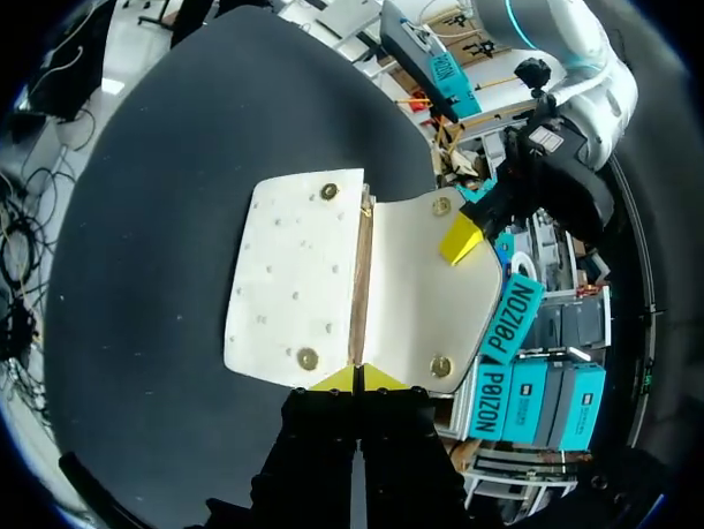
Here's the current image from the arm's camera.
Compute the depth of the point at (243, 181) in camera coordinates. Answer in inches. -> 10 inches
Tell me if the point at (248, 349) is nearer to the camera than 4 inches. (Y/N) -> N
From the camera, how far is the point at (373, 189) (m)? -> 0.45 meters
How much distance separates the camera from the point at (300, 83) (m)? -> 0.34 meters
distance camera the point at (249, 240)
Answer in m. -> 0.24 meters
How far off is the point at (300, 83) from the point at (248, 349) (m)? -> 0.43 meters
